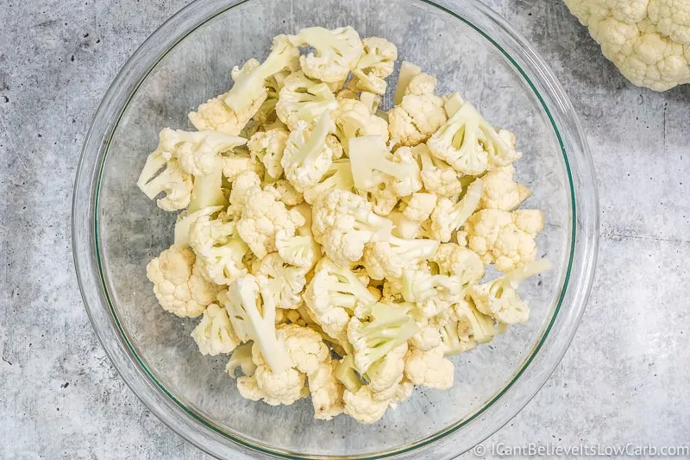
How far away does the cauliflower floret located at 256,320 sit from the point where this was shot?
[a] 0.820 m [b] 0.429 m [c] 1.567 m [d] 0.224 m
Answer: b
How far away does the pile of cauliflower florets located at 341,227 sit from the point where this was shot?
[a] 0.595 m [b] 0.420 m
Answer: b
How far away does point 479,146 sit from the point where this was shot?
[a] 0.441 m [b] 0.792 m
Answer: a
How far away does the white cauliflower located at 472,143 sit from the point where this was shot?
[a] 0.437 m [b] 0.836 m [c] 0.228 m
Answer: a
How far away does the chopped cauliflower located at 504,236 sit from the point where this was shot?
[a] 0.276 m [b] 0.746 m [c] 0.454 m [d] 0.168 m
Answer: c
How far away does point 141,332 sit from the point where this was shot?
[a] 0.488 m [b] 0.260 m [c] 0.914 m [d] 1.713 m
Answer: a
